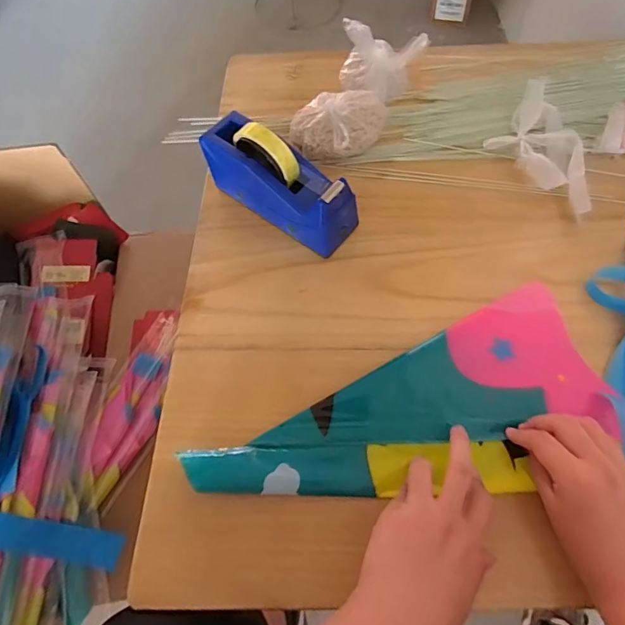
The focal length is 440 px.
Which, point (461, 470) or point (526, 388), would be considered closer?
point (461, 470)

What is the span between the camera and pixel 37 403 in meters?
0.681

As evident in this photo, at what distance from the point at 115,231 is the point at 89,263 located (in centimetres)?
7.9

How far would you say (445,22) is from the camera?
1534 millimetres

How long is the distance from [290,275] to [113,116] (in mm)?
1172

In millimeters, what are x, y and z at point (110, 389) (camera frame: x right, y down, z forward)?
(-318, 118, 742)

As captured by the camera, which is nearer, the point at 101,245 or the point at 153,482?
the point at 153,482

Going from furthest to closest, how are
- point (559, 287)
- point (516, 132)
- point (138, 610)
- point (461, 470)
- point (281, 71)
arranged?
1. point (281, 71)
2. point (516, 132)
3. point (559, 287)
4. point (138, 610)
5. point (461, 470)

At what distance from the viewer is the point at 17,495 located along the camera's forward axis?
25.44 inches

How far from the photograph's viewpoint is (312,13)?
5.315 ft

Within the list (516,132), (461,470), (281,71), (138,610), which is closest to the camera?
(461,470)

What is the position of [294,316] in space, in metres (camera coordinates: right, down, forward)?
(-0.020, 0.003, 0.532)

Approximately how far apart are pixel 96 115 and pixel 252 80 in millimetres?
929

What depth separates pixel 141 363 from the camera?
75.5 cm

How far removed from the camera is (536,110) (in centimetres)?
58.4

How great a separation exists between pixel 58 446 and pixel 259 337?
369 mm

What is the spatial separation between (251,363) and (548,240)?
39.8cm

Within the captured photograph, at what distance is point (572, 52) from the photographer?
68.6 cm

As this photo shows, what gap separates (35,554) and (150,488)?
291mm

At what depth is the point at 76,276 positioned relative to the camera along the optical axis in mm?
839

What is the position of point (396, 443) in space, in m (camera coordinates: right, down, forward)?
(0.087, 0.130, 0.459)

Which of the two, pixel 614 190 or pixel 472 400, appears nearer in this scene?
pixel 472 400

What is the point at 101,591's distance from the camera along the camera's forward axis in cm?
63.9
